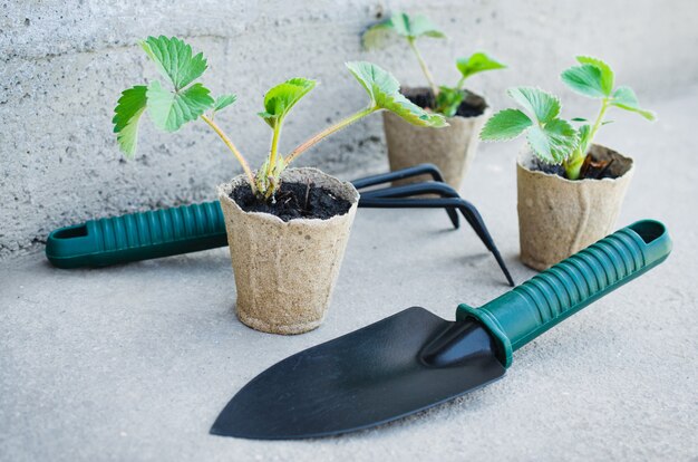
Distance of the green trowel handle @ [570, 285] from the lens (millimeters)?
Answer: Approximately 654 millimeters.
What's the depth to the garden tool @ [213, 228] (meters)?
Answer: Approximately 0.710 meters.
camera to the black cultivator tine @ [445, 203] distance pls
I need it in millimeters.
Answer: Approximately 723 millimeters.
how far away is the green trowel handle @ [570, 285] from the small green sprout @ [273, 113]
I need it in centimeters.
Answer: Approximately 18.9 centimeters.
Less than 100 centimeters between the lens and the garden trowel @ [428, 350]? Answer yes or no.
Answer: Yes.
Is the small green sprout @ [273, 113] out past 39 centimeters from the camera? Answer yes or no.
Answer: Yes.
